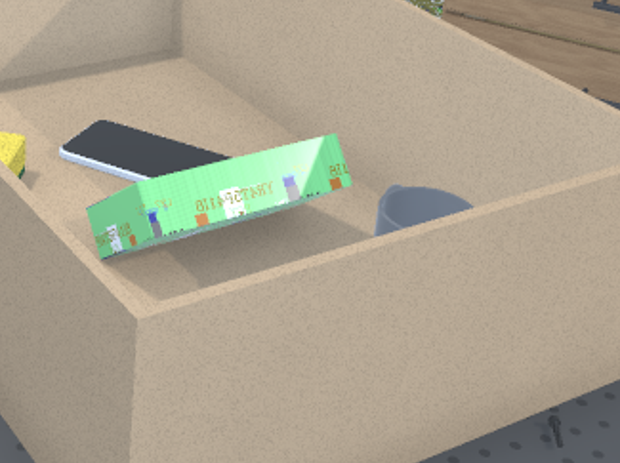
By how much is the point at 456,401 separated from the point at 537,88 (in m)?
0.238

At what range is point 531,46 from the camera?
2.055 m

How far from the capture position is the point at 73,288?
0.669 meters

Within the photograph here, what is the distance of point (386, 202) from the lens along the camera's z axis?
0.934 metres

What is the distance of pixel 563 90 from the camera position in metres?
0.901

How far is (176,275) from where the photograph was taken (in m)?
0.954

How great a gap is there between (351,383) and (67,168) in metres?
0.421

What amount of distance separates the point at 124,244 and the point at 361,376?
0.811 ft

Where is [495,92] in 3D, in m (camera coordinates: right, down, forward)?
(0.132, -0.101, 0.953)

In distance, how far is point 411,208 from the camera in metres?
0.954

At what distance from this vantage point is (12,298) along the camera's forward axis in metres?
0.743

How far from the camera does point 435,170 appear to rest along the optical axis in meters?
1.026

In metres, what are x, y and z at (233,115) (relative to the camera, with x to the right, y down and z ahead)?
(-0.069, -0.106, 1.190)
